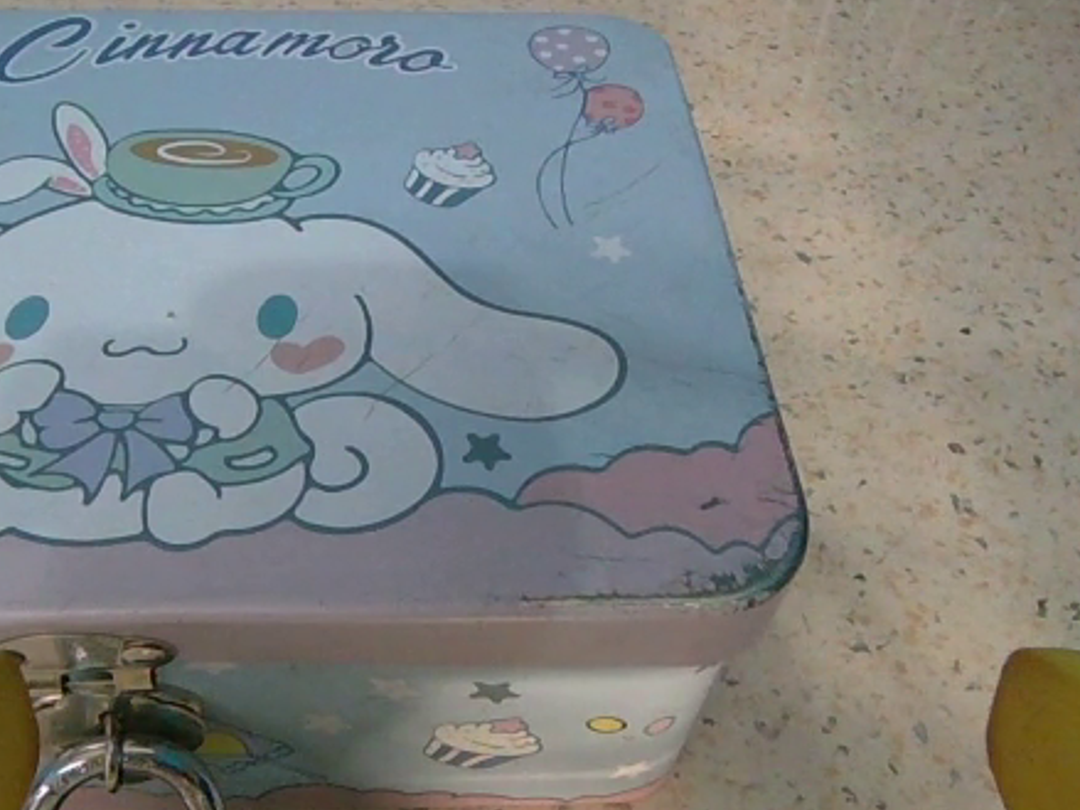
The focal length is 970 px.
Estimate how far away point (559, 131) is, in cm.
16.4
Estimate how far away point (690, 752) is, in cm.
16.8
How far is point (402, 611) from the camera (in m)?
0.11
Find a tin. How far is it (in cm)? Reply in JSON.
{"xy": [198, 311], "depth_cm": 13.3}
